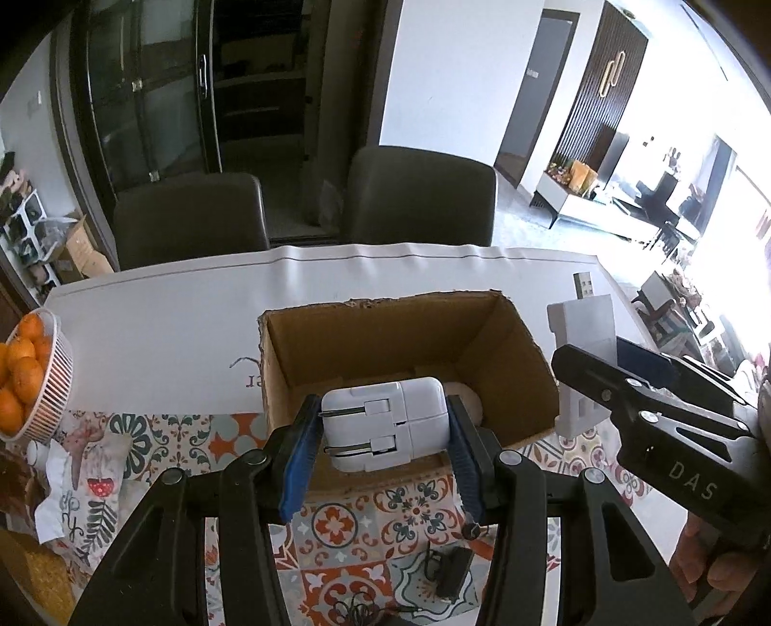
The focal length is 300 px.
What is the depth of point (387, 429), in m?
0.097
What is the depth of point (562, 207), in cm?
200.3
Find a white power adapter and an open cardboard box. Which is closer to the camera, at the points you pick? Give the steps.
White power adapter: at (383, 424), depth ≈ 9.7 cm
Open cardboard box: at (376, 337), depth ≈ 29.1 cm
Depths: 9.7 < 29.1
Closer to the camera: white power adapter
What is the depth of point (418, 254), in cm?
53.6
